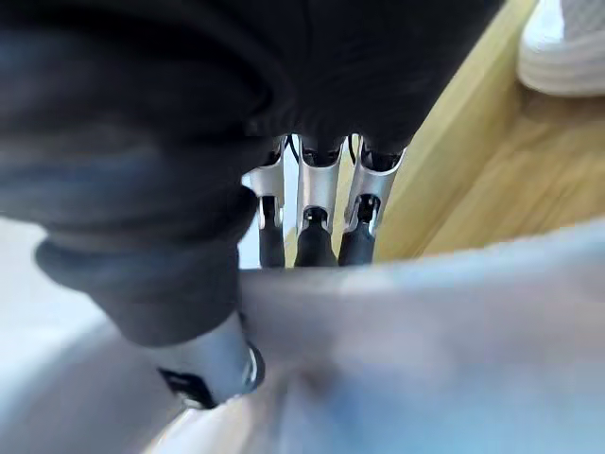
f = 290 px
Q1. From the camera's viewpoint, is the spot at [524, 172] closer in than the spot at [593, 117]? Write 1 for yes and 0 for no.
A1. 0

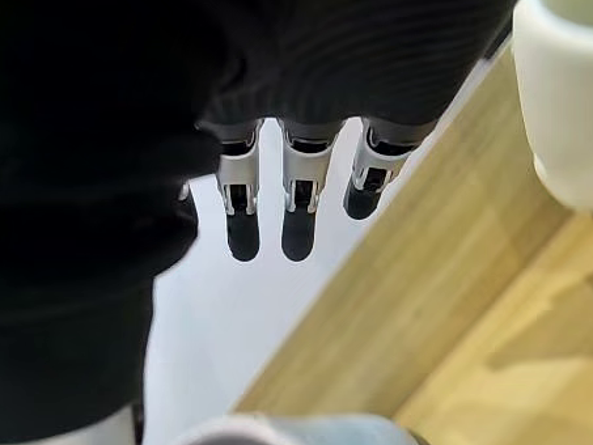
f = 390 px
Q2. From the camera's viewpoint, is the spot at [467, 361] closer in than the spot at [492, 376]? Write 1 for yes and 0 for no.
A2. 0

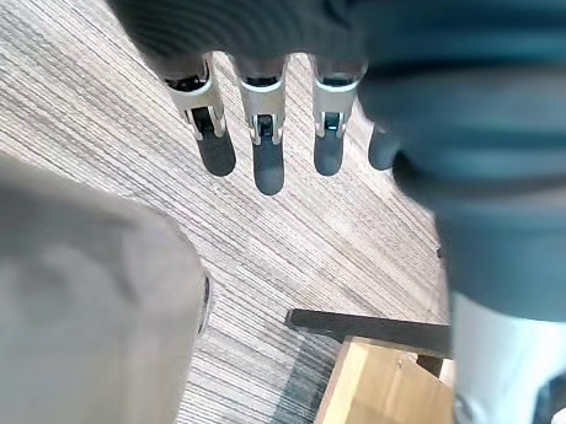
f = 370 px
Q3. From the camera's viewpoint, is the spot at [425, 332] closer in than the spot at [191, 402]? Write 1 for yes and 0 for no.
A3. 1

